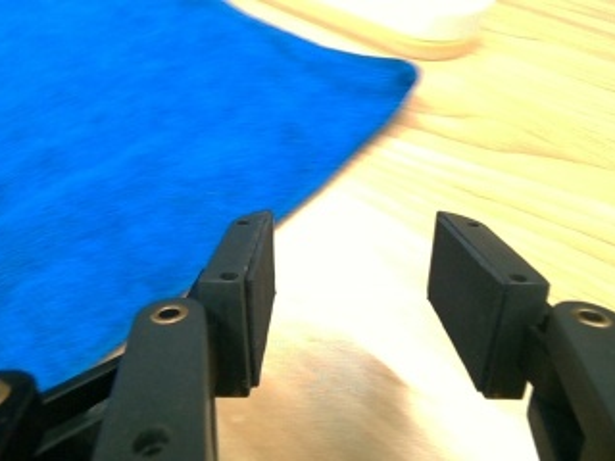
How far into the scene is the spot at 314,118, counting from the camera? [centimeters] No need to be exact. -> 19 cm
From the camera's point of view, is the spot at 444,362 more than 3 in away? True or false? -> true
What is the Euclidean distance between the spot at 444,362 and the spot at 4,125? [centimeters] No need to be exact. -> 21 cm
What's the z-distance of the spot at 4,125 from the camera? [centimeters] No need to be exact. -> 19 cm
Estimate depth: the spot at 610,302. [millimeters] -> 138 mm
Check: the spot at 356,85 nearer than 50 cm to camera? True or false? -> true
